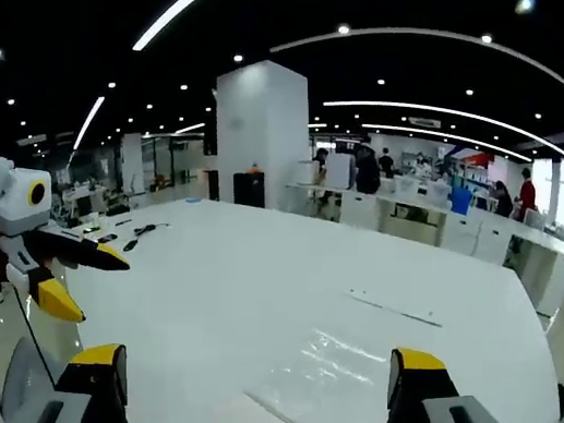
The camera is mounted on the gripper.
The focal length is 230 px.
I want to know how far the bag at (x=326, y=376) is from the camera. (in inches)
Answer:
12.1 inches.
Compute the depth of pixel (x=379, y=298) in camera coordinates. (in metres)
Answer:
0.540 metres.
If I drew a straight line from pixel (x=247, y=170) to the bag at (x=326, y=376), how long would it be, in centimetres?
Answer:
311.3 centimetres.
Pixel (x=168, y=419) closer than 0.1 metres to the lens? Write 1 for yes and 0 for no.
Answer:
0
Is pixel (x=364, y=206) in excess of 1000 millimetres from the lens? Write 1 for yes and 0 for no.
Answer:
1
